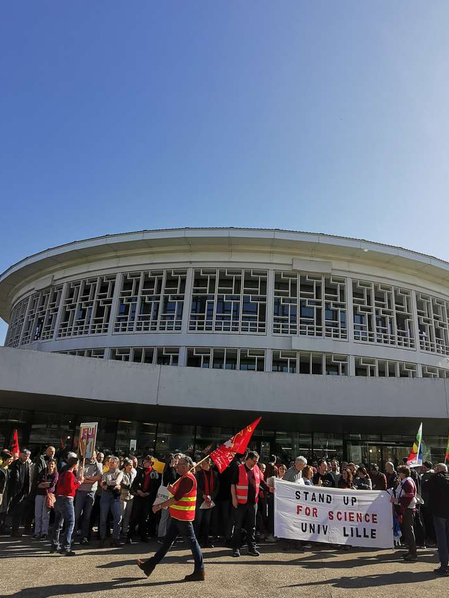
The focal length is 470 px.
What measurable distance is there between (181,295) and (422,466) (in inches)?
594

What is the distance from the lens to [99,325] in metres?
25.2

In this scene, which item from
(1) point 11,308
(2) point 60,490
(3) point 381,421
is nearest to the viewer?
(2) point 60,490

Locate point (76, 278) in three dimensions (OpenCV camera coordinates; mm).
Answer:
(-8295, -1147, 27356)

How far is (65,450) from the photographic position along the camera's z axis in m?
13.3

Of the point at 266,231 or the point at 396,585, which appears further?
the point at 266,231

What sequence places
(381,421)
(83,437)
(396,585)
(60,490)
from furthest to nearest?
(381,421), (83,437), (60,490), (396,585)

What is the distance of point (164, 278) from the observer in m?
24.8

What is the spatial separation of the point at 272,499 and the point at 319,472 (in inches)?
60.6

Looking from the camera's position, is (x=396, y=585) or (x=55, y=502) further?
(x=55, y=502)

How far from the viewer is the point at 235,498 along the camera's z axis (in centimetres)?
902

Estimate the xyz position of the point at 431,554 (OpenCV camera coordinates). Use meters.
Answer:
(4.56, 5.65, 10.00)

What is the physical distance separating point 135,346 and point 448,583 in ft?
60.2

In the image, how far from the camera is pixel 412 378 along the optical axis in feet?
53.0

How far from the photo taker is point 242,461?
10361mm

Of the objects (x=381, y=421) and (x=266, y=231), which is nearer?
(x=381, y=421)

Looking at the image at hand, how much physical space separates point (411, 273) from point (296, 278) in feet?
22.7

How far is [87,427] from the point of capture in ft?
37.8

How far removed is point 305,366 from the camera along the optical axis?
23442 millimetres

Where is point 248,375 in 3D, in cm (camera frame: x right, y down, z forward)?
(86, 272, 1672)

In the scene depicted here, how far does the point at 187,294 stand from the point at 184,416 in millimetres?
7142

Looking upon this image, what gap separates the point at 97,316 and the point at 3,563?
18573 millimetres

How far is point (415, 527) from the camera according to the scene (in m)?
10.9
